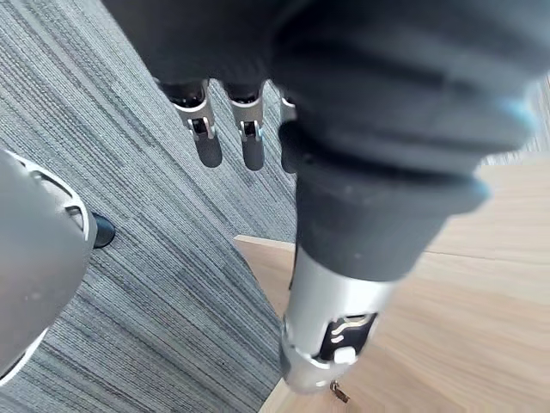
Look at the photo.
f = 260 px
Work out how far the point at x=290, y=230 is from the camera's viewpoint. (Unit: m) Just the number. 0.777
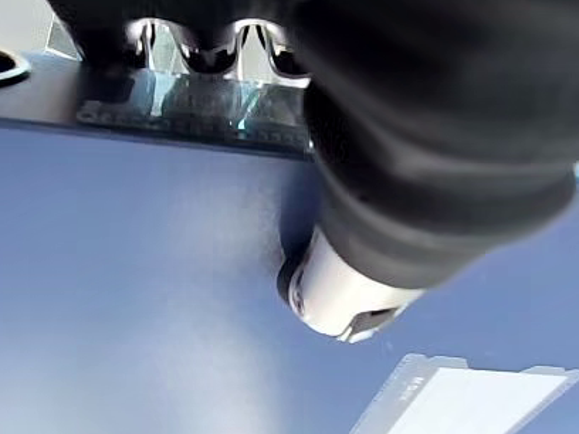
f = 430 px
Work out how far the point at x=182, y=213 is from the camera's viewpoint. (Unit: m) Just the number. 0.099
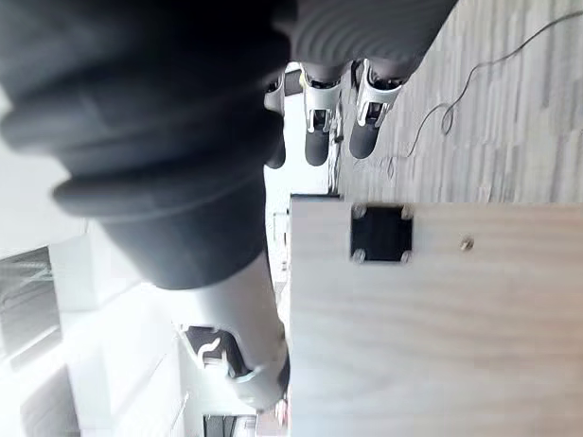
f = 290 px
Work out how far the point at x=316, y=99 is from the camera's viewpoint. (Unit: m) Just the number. 0.154
